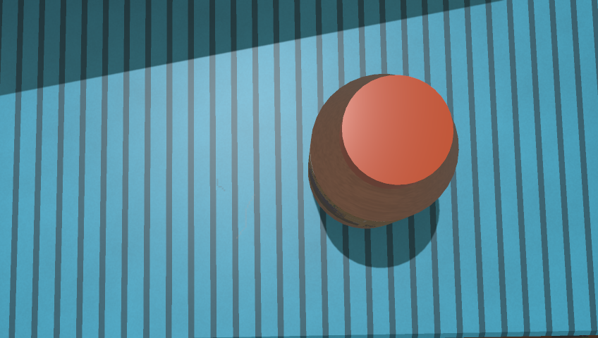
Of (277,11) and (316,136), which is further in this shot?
(277,11)

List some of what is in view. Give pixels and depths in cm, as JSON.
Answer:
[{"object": "bottle", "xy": [381, 151], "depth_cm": 19.8}]

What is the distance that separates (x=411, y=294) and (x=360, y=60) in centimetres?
9.6

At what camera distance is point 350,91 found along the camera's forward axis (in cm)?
22.2

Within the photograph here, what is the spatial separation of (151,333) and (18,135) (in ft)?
0.32

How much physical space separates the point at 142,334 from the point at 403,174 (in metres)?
0.14

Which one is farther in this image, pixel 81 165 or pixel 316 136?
pixel 81 165

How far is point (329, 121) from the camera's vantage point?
0.22m

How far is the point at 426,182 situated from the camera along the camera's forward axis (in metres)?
0.21

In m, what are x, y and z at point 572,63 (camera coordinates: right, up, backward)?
(0.111, 0.043, -0.301)

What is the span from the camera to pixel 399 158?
0.648 ft

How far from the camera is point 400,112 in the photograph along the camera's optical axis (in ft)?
0.65

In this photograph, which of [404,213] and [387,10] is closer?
[404,213]

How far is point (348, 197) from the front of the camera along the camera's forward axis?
221 millimetres

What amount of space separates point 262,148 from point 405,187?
0.10 metres

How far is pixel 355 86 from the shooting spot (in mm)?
225

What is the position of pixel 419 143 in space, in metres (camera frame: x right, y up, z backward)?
(0.032, 0.007, -0.198)

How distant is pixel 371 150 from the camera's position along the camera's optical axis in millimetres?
198
